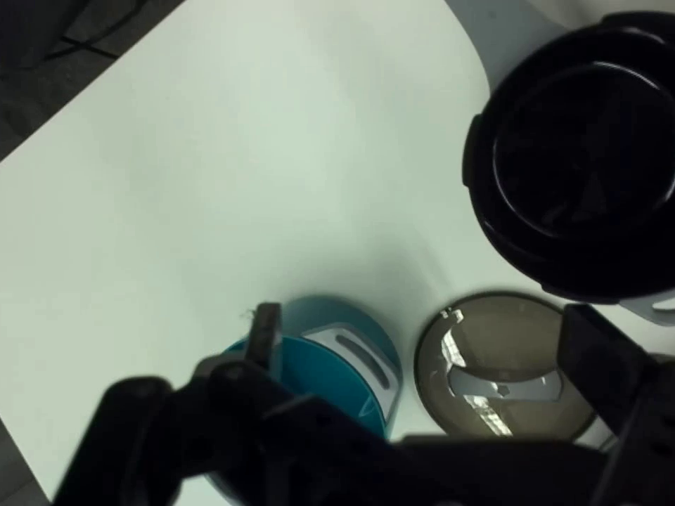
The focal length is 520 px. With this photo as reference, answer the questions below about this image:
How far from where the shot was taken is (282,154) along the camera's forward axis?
352 mm

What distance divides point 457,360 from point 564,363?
0.20 metres

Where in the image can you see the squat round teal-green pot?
[323, 380]

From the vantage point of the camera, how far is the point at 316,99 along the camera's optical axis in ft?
1.10

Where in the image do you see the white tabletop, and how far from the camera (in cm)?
(183, 197), 38.3 cm

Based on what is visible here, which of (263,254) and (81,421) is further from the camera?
(81,421)

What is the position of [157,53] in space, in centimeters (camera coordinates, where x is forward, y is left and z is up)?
(35.9, 12.6, 14.0)

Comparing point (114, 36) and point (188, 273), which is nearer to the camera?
point (188, 273)

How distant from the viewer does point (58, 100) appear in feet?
4.85

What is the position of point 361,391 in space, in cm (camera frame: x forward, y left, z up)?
(28.1, -1.3, -7.5)

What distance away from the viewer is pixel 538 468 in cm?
9.0

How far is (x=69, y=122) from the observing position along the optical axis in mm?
395

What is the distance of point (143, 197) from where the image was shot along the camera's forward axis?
39.3 centimetres

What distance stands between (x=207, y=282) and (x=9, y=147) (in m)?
1.30

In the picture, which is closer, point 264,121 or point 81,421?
point 264,121

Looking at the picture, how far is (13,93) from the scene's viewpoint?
151.6 centimetres

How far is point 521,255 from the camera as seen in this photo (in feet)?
0.83

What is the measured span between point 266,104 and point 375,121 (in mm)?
76

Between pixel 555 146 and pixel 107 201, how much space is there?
324 millimetres

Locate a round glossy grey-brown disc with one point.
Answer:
[503, 351]
